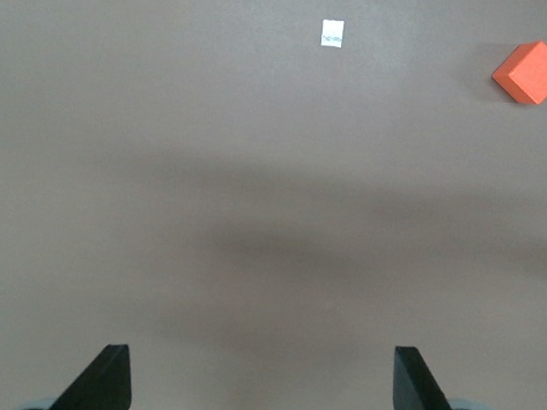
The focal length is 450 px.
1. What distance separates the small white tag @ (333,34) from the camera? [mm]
I'd estimate 516 mm.
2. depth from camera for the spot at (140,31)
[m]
0.533 m or so.
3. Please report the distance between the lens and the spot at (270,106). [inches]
That's 21.4 in.
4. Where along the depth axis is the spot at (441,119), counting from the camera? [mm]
533 mm from the camera.
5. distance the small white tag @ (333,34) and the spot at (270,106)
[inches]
Roughly 4.5 in in a straight line.
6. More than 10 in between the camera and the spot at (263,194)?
Yes
